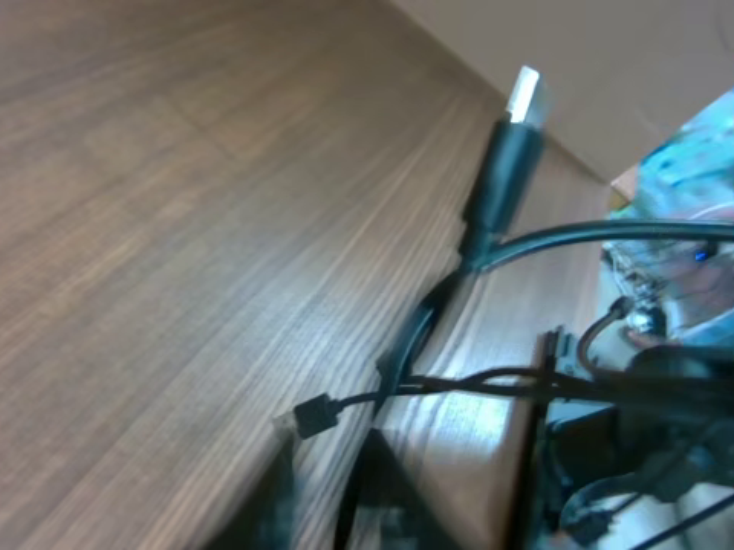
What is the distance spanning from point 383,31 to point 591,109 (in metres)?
0.34

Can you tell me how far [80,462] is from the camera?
0.887ft

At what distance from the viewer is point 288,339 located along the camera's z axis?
1.239 ft

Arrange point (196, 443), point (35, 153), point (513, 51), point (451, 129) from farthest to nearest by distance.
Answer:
1. point (513, 51)
2. point (451, 129)
3. point (35, 153)
4. point (196, 443)

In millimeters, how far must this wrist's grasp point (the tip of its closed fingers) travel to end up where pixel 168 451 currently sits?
243

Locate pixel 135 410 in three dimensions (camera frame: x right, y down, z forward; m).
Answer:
(-0.143, 0.084, 0.298)

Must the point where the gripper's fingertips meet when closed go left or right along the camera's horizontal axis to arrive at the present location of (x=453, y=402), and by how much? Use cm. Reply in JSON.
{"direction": "right", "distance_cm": 7.9}

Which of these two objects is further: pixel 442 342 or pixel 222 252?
pixel 442 342

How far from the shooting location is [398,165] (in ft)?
1.84

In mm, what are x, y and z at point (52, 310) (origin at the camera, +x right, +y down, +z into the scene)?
(-200, 23, 303)

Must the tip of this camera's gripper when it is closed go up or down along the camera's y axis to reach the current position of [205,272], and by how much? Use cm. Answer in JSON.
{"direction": "up", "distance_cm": 3.6}

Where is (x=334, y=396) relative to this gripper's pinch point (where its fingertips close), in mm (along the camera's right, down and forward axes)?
(-19, 58, 278)

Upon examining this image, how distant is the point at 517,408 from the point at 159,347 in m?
0.32

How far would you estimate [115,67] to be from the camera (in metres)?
0.43

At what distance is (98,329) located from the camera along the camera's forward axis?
1.020 ft

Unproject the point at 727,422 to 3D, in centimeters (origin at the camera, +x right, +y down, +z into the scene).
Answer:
(21.3, 8.8, 30.2)

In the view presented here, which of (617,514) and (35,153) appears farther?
(617,514)

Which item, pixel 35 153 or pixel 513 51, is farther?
pixel 513 51

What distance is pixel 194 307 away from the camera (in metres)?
0.35

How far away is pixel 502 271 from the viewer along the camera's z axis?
21.87 inches

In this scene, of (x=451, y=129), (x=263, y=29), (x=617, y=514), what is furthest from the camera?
(x=451, y=129)

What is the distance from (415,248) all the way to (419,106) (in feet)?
0.81

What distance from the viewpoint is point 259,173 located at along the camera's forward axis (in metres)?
0.45

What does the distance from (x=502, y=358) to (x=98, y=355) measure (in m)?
0.35

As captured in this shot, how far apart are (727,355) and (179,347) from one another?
1.203ft

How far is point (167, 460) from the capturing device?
0.29 m

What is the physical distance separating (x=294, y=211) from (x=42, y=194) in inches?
7.79
